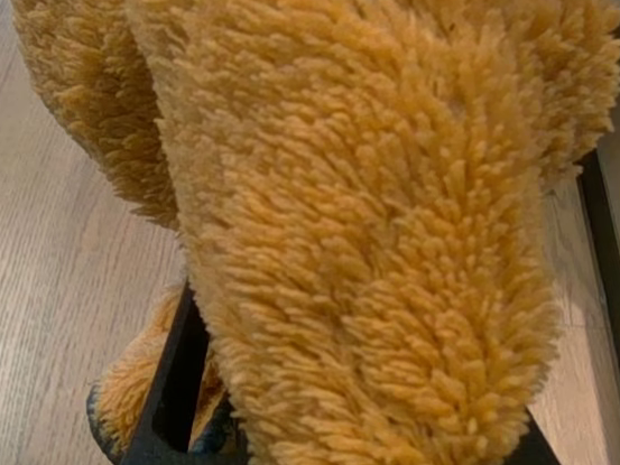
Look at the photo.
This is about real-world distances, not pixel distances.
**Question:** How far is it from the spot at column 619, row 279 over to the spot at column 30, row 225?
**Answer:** approx. 68.2 cm

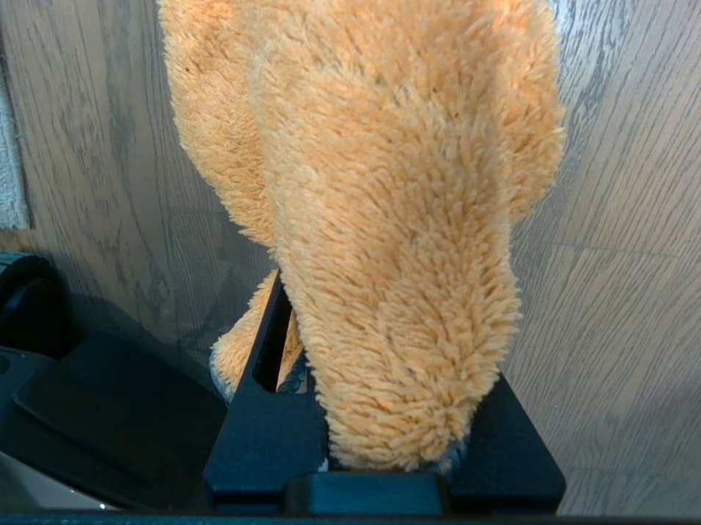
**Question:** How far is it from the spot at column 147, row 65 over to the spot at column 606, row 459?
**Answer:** approx. 69.9 cm

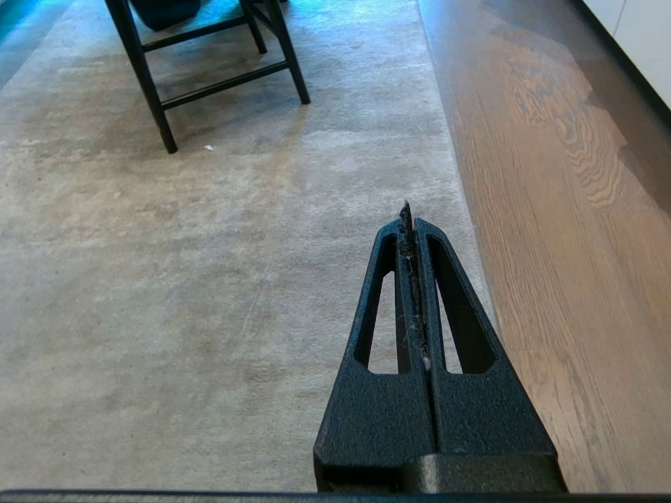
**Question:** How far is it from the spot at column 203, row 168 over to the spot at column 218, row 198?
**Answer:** approx. 12.9 cm

